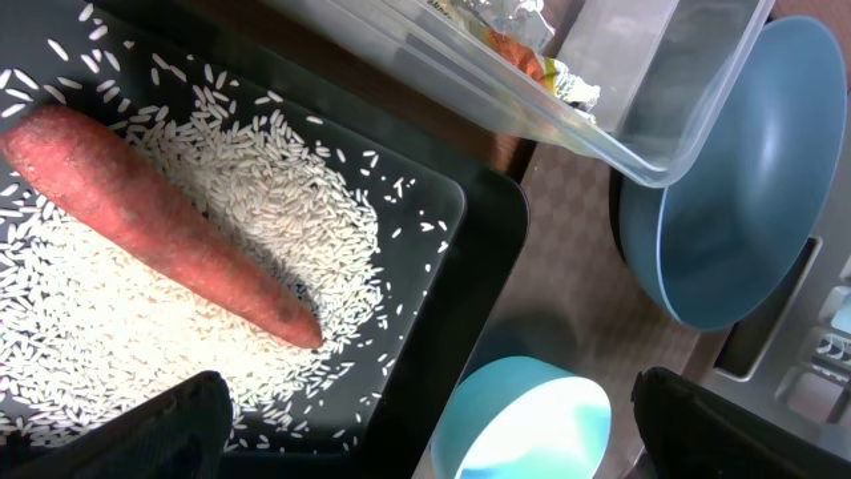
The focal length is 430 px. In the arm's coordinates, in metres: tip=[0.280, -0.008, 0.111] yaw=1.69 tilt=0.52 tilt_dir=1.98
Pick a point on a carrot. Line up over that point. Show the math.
Carrot: at (67, 153)
Spot straight below the gripper: (300, 244)
Offset right in the image: about -0.070 m
Offset up in the image: about 0.046 m
Image right, in the arm's axes = (cos(yaw), sin(yaw)) = (cos(1.69), sin(1.69)) = (-0.119, 0.993)
Image up, in the arm's axes = (-sin(yaw), cos(yaw)) = (-0.993, -0.119)
Move = offset right * image right + offset up * image up = -0.070 * (-0.119, 0.993) + 0.046 * (-0.993, -0.119) = (-0.037, -0.075) m
New position = tip + move = (0.280, -0.008) + (-0.037, -0.075) = (0.243, -0.083) m
Distance to move = sqrt((-0.037)^2 + (-0.075)^2) = 0.084 m
Already lined up (within 0.02 m)? 0.084 >= 0.02, so no
